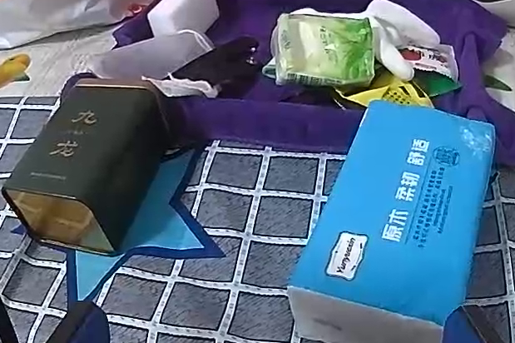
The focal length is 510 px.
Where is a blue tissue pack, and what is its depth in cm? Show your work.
Pixel: (396, 221)
Edges: (323, 208), (474, 255)
Size in the image = √((474 - 323)² + (255 - 208)²) = 158 px
Physical size ≈ 8.6 cm
Depth = focal length × physical size / size in the image = 510 × 8.6 / 158 = 27.8 cm
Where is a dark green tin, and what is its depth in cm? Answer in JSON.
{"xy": [92, 175], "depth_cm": 31.6}
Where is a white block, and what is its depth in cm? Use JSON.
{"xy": [188, 4], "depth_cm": 48.4}
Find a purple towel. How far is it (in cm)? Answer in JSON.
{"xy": [267, 116], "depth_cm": 38.2}
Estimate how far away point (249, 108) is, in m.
0.381
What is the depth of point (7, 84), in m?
0.522
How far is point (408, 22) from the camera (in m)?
0.419
